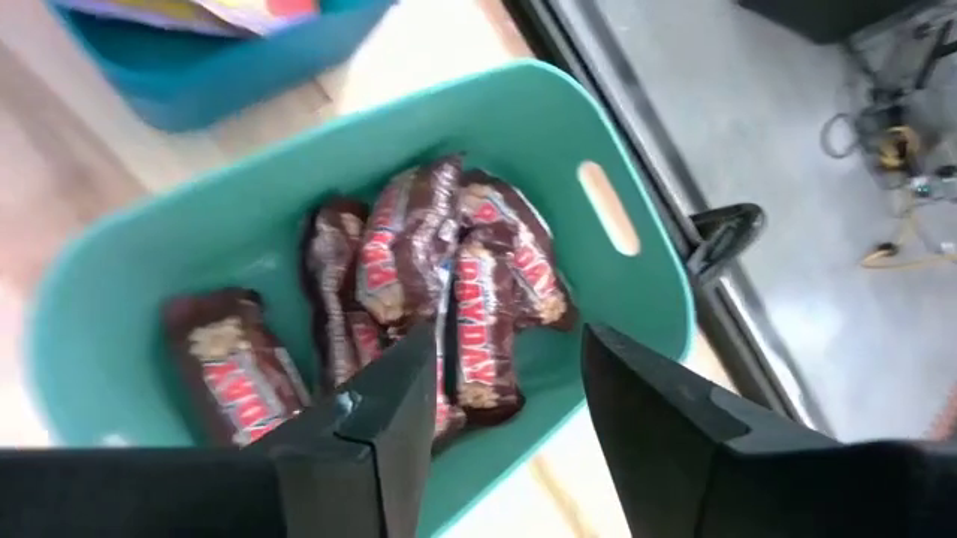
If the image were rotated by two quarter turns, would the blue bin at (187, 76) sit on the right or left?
right
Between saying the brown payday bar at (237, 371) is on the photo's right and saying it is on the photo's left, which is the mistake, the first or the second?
the first
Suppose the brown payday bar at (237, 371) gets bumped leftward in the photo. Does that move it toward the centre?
no
